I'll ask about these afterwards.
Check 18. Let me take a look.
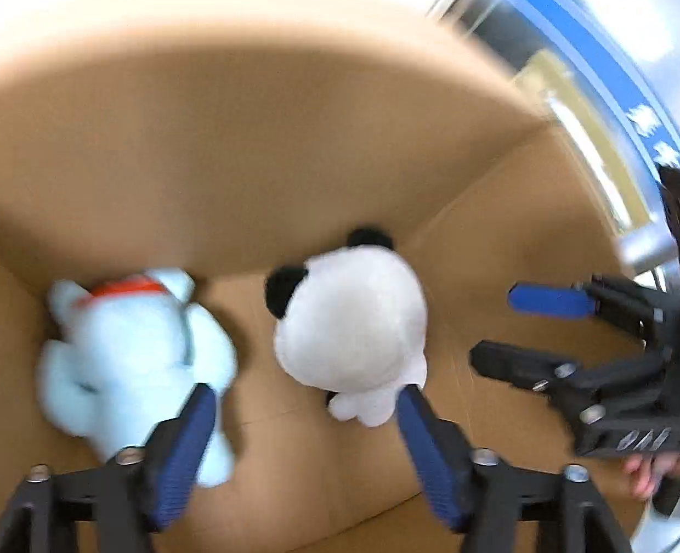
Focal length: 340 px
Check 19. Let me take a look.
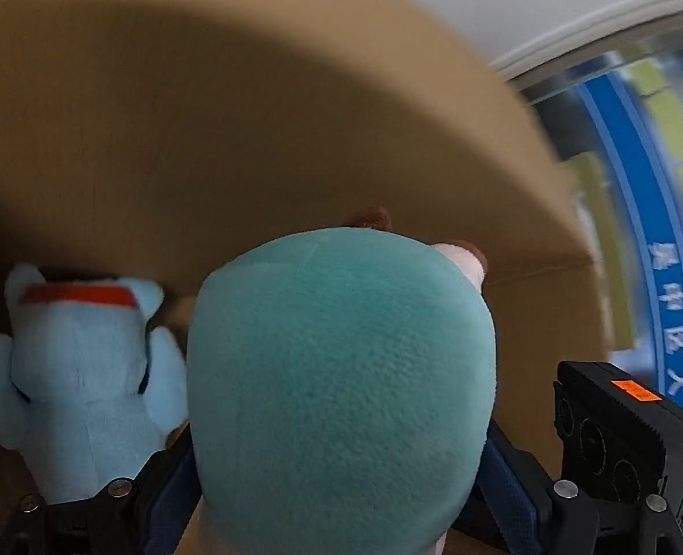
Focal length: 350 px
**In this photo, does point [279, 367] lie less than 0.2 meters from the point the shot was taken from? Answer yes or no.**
yes

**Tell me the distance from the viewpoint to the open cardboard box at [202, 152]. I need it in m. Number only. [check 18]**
0.180

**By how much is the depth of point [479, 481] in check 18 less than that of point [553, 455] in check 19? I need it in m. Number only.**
0.161

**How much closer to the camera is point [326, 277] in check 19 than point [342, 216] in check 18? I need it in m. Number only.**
0.246

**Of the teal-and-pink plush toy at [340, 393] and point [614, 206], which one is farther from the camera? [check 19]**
point [614, 206]

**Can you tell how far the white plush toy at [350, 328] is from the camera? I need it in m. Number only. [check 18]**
0.303

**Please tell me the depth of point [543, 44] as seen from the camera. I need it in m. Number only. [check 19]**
0.508

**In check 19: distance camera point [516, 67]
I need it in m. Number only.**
0.587

